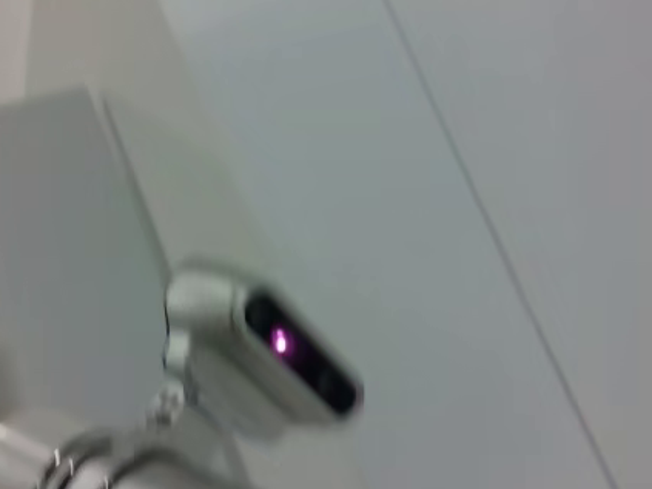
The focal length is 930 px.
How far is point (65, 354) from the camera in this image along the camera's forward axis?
1.321m

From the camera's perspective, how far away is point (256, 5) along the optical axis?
88.6 cm

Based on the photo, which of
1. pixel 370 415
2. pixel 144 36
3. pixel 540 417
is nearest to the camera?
pixel 540 417

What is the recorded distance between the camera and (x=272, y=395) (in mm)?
417

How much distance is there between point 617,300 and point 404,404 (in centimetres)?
30.6

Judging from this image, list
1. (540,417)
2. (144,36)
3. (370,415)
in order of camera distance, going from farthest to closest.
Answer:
(144,36) → (370,415) → (540,417)

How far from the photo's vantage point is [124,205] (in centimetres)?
140.5

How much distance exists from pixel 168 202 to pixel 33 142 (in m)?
0.266

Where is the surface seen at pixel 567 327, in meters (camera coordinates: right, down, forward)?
(0.160, 0.055, 0.623)

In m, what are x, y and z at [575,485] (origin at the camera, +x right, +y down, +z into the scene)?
(0.175, 0.169, 0.659)

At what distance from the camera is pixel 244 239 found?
107.7 cm

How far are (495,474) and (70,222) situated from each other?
844 mm

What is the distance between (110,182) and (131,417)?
357 mm

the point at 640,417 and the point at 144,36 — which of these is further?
the point at 144,36

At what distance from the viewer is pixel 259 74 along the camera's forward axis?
36.16 inches

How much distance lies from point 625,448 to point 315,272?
0.395 metres

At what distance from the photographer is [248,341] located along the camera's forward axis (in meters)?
0.395

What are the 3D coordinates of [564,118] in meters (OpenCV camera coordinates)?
(0.144, -0.076, 0.576)

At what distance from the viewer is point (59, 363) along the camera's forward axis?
131.5cm

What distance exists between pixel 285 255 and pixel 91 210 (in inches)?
20.49

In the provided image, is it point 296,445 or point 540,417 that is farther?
point 296,445

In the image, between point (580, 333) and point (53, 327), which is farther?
point (53, 327)

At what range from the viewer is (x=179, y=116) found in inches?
45.61
